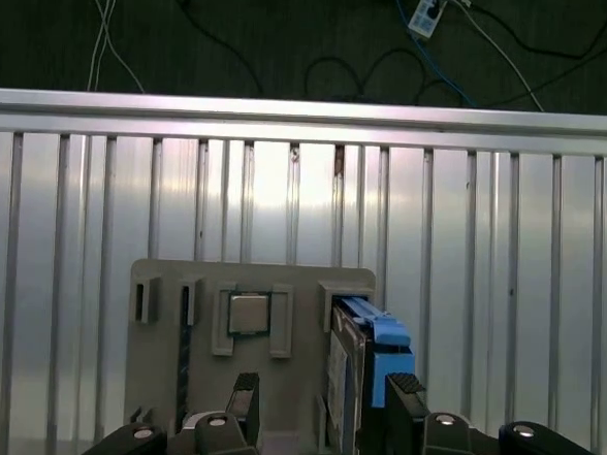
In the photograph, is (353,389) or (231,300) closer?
(353,389)

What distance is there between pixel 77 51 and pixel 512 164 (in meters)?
1.254

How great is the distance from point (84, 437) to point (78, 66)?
3.791ft

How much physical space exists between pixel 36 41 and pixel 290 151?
3.979 ft

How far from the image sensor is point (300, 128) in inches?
14.28

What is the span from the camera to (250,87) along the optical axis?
46.97 inches

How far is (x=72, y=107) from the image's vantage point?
350 mm

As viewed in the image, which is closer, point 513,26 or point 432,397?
point 432,397

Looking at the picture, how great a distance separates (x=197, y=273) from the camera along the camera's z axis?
344 millimetres

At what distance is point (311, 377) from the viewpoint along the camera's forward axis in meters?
0.345

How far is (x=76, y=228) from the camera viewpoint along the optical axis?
35.0 cm

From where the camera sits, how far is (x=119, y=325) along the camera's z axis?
348mm

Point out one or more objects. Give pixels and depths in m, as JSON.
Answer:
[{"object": "processor chip", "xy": [246, 314], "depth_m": 0.336}, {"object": "grey fixture", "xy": [160, 371], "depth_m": 0.338}]

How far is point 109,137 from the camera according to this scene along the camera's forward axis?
35.8 cm

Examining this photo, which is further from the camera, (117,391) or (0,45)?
(0,45)

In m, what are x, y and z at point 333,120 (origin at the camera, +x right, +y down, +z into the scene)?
(0.027, -0.096, 0.369)

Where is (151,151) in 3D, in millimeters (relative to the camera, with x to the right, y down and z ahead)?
(-133, -67, 356)

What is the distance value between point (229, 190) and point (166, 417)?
0.651 feet
